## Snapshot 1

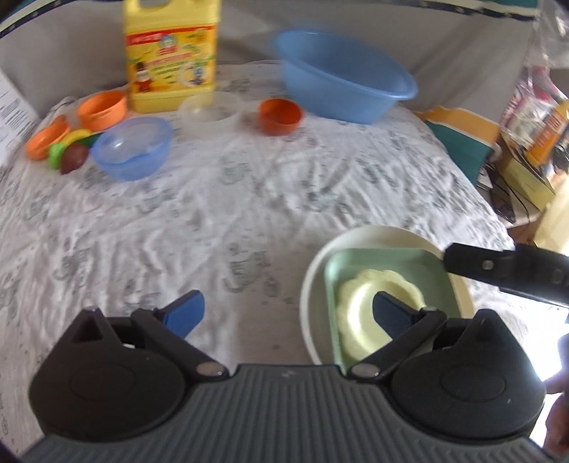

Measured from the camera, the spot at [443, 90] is 0.516 m away.
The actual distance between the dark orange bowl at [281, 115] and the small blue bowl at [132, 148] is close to 0.227 m.
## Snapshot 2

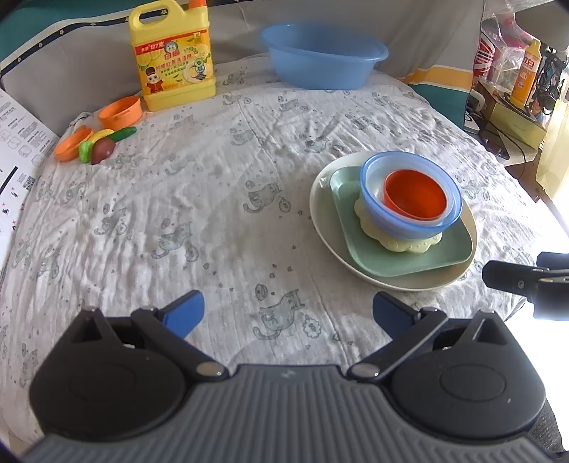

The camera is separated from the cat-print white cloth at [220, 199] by 0.288 m.
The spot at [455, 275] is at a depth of 0.206 m.
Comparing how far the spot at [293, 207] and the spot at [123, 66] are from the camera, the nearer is the spot at [293, 207].
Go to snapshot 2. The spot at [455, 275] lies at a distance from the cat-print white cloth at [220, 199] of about 0.255 m.
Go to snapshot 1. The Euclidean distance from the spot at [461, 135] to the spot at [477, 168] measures 0.086 m.
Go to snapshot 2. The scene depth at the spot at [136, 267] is 0.232 m.
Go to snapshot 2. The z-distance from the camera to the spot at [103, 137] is 0.351 m.
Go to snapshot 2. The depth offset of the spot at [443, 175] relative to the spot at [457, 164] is -0.101 m.
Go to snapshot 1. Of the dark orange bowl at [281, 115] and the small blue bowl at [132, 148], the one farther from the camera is the dark orange bowl.
